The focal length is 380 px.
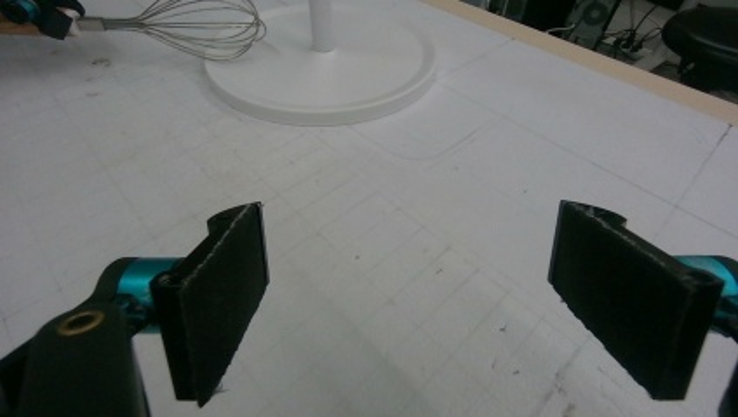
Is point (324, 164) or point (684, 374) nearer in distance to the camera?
point (684, 374)

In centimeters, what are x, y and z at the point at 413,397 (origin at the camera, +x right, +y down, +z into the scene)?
(1.9, 8.1, 16.0)

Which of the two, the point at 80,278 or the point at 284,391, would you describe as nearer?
the point at 284,391

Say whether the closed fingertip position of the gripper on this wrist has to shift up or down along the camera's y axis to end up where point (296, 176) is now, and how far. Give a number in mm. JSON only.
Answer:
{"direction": "up", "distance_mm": 27}

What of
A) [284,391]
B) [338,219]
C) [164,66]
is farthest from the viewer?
[164,66]

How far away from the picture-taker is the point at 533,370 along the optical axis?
0.168 metres

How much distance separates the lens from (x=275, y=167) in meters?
0.253

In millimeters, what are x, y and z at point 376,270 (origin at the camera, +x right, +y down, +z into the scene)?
(4, 33, 202)

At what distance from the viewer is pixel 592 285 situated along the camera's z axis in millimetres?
85

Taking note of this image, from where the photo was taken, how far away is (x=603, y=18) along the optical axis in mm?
1414

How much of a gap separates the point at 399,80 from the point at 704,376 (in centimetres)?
26.0

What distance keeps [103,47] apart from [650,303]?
0.457 m

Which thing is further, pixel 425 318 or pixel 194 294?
pixel 425 318

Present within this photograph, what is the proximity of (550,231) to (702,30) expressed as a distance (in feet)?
3.525

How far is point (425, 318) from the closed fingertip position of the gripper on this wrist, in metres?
0.088

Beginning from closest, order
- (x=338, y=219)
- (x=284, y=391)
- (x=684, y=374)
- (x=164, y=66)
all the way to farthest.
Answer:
(x=684, y=374) → (x=284, y=391) → (x=338, y=219) → (x=164, y=66)

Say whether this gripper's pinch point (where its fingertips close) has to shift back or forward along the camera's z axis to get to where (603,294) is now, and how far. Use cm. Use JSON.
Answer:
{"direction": "back", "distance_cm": 3.1}

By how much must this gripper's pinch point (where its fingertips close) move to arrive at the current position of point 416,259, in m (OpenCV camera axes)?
(0.017, 0.022, 0.094)

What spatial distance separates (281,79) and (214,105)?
0.185ft

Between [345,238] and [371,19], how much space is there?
0.276 meters

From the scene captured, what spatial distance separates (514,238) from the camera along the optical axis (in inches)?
8.56

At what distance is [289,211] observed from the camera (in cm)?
22.7

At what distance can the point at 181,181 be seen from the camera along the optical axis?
9.55 inches

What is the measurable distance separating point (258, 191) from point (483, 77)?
0.742 ft

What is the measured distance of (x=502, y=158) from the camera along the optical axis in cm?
26.4

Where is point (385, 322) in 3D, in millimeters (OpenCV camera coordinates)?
(8, 55, 182)

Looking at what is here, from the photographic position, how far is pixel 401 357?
171 mm
